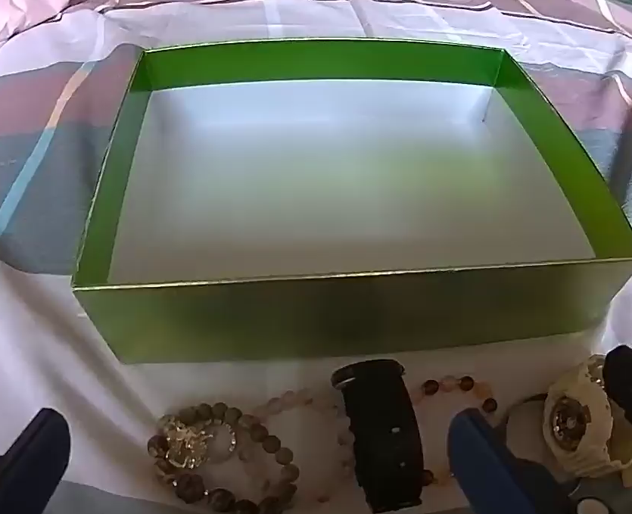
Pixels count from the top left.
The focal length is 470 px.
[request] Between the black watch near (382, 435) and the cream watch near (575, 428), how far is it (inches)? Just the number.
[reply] 4.3
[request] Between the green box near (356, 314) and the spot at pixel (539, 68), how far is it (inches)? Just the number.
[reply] 16.5
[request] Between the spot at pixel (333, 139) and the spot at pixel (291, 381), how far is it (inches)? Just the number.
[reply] 7.5
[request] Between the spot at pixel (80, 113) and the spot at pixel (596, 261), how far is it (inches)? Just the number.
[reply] 15.6
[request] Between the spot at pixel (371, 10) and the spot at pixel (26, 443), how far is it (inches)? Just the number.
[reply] 22.2
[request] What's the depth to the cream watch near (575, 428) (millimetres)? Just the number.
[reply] 192
